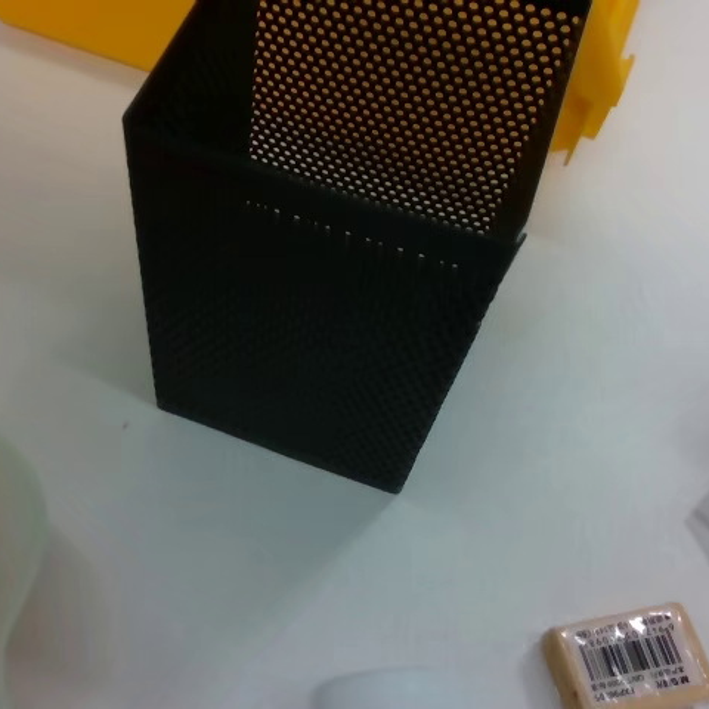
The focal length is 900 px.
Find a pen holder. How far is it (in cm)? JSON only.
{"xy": [343, 296], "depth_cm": 17.5}
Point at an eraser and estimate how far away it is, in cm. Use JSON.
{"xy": [631, 659], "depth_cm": 20.8}
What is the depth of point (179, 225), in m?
0.175
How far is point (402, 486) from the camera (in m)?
0.241
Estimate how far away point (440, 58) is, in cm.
20.6
